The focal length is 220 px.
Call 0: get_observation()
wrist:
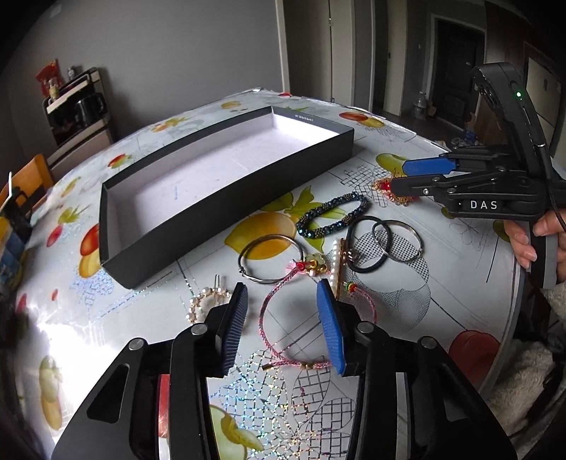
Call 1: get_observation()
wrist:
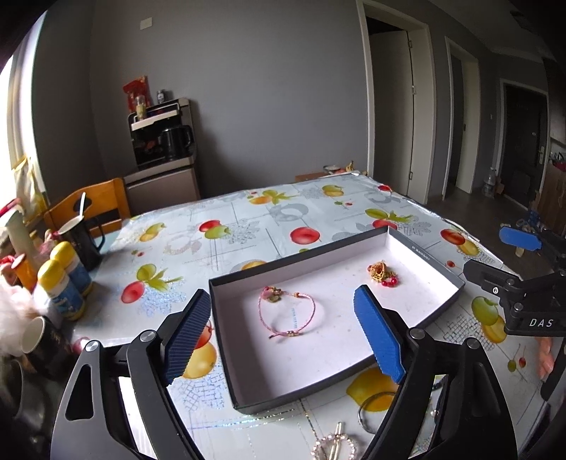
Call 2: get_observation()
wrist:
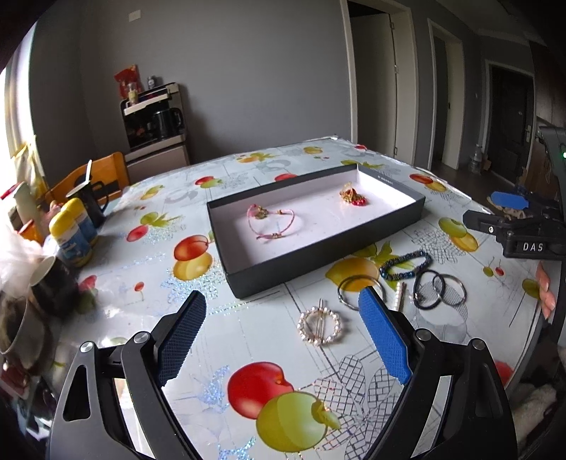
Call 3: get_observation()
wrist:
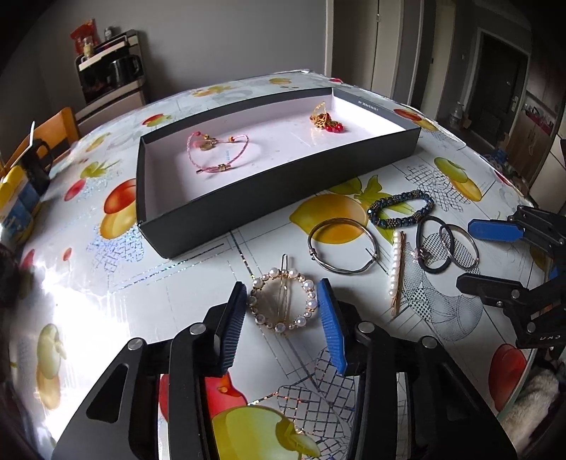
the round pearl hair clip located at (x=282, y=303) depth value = 12 cm
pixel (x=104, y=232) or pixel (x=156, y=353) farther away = pixel (x=104, y=232)
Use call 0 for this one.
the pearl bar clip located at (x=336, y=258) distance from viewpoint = 16 cm
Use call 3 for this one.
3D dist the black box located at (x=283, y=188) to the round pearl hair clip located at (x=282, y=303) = 8 cm
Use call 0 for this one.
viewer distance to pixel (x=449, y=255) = 15 cm
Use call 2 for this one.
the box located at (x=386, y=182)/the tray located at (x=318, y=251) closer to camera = the tray
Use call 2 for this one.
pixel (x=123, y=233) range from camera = 36 cm
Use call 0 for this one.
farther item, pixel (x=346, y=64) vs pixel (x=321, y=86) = pixel (x=321, y=86)
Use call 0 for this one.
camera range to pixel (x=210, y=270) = 16 cm
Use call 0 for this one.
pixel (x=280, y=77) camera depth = 140 cm
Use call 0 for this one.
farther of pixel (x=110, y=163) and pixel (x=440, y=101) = pixel (x=440, y=101)
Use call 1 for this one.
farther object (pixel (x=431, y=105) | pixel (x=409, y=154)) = pixel (x=409, y=154)
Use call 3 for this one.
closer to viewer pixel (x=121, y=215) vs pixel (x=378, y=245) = pixel (x=378, y=245)
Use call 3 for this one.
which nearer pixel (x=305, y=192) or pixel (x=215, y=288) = pixel (x=215, y=288)
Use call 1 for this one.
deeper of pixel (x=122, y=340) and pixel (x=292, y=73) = pixel (x=292, y=73)
